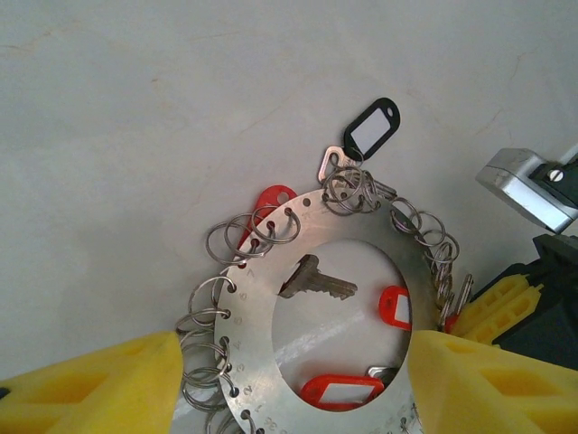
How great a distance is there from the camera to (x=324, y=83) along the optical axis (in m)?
0.193

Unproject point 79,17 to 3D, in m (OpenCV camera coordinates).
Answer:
(-0.087, -0.082, 0.146)

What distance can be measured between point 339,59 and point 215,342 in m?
0.161

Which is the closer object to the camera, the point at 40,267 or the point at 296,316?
the point at 40,267

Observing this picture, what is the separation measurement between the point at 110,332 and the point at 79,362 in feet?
0.255

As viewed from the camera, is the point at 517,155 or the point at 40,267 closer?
the point at 40,267

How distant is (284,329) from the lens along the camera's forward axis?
0.175 m

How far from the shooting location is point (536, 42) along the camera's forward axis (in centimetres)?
27.7

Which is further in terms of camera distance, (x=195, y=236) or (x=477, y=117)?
(x=477, y=117)

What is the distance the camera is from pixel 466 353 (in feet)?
0.248

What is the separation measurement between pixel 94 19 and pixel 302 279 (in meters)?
0.147

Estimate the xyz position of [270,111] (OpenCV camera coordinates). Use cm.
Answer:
(-1.0, -5.3, 17.9)

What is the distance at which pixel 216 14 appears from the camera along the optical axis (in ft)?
0.558

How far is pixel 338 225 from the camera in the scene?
0.191 m

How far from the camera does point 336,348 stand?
0.187m

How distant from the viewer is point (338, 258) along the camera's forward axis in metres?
0.190

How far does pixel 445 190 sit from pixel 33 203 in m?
0.218
